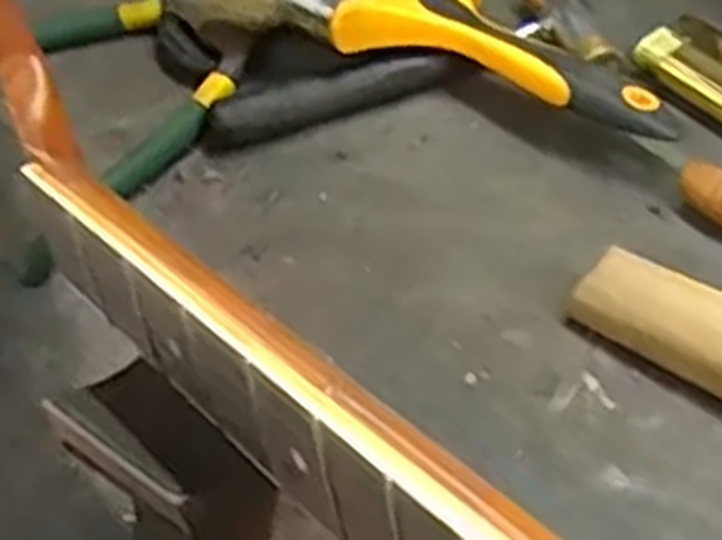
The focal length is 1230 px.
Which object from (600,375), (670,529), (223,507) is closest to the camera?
(223,507)

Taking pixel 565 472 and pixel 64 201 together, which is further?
pixel 565 472

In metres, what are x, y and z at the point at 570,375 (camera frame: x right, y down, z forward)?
(0.075, 0.038, 0.437)

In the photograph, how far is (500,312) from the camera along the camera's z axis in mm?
461

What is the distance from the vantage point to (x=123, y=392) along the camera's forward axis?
1.195 ft

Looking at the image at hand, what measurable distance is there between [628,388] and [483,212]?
0.348ft

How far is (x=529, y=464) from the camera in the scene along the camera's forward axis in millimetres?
420

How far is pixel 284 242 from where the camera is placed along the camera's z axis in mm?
502

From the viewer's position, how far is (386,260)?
19.35 inches

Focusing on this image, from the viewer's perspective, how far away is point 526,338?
0.45 m

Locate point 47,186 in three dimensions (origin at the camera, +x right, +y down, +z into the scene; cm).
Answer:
(-9.1, -2.5, 37.2)

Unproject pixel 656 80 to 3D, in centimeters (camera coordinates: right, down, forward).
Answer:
(12.8, -8.2, 52.2)

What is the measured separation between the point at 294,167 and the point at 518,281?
0.377 feet

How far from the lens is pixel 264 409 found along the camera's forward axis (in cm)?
29.8

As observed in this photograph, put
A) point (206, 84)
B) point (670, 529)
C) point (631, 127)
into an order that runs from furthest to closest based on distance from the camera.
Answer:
point (206, 84)
point (631, 127)
point (670, 529)

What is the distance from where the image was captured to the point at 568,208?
49.1 cm

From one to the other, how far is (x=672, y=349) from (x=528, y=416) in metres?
0.06

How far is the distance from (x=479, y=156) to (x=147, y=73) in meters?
0.18

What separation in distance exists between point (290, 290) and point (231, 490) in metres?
0.16

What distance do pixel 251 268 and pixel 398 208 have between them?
0.06 m

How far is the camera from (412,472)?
25.3 centimetres

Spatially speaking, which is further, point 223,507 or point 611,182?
point 611,182

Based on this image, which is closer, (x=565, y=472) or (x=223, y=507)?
(x=223, y=507)
